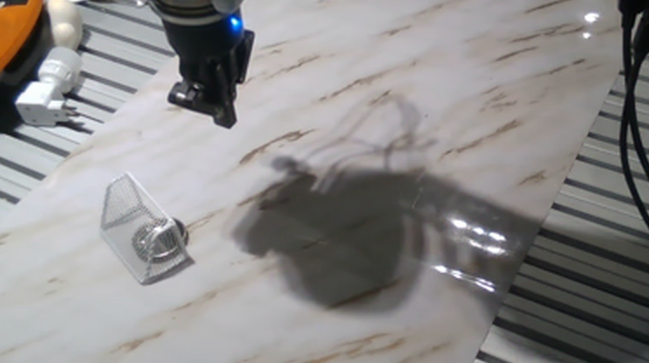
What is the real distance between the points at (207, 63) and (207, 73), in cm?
1.2
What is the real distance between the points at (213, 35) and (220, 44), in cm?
1.3
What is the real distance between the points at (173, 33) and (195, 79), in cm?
5.2
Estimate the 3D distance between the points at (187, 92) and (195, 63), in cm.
3.3
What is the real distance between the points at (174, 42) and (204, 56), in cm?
3.0
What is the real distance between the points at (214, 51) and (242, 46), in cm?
9.1
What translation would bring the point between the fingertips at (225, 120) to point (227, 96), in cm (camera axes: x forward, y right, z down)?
-2.9, 0.9, -2.4
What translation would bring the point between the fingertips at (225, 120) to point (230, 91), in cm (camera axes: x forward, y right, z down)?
-3.8, 1.5, -2.9
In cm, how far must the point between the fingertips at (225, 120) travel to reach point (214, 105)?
5.1
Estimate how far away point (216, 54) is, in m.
0.78
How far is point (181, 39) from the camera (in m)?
0.76
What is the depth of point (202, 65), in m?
0.79
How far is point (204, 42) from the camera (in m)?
0.76
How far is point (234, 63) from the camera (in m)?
0.84
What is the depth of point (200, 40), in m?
0.76
